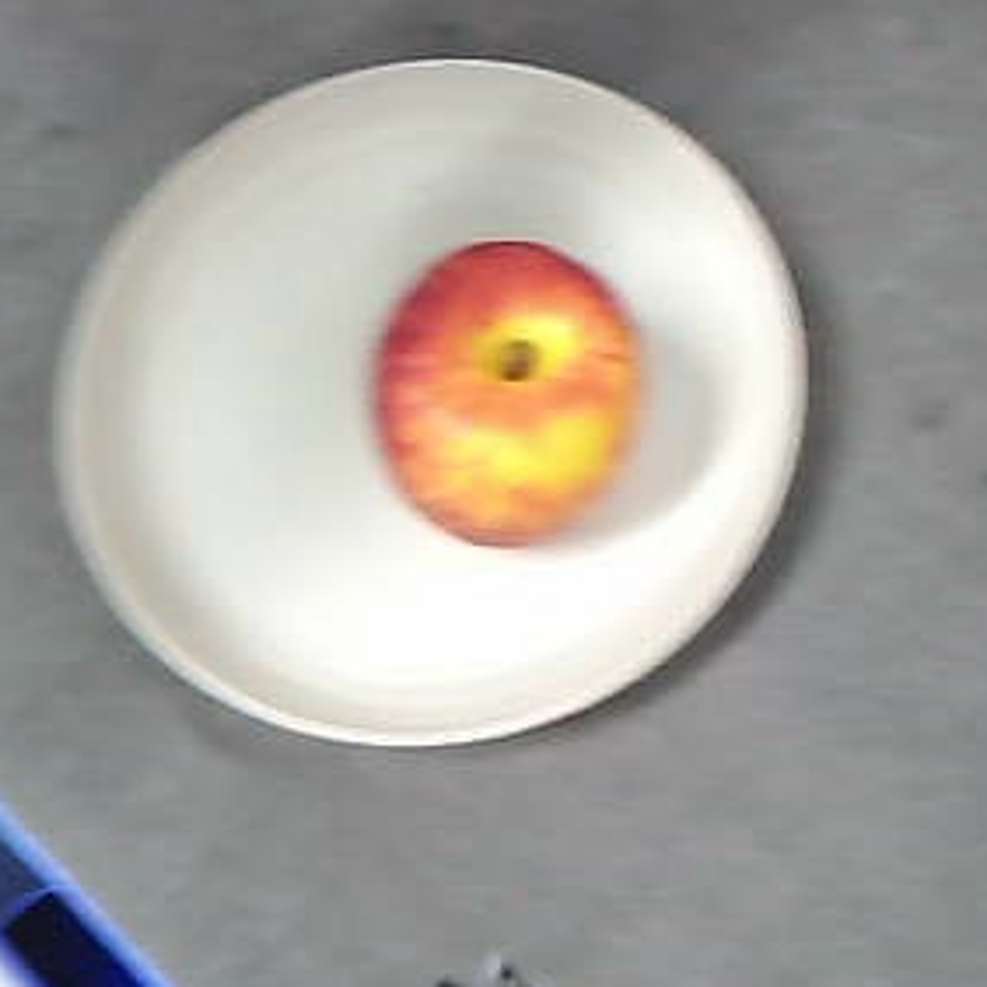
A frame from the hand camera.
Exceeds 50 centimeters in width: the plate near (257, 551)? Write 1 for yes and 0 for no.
0
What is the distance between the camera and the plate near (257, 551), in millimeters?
The camera is 443 millimeters from the plate near (257, 551).
